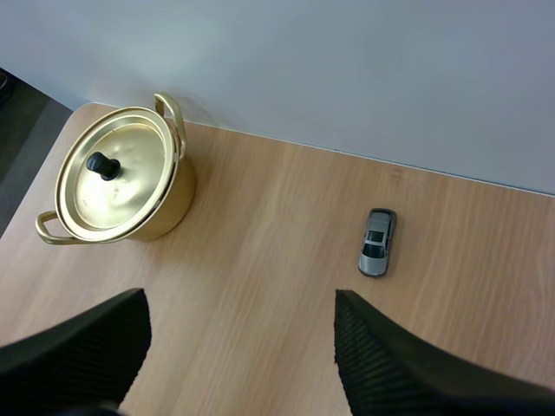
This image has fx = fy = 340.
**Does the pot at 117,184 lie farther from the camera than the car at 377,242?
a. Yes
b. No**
a.

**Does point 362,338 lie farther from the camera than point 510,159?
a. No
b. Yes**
a.

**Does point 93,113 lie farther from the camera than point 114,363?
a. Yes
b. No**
a.

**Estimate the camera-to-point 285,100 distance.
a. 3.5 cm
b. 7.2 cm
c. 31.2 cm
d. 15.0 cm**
c.

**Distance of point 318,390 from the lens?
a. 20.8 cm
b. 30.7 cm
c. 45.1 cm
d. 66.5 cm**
b.

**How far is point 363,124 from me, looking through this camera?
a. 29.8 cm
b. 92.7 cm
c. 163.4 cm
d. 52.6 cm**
a.

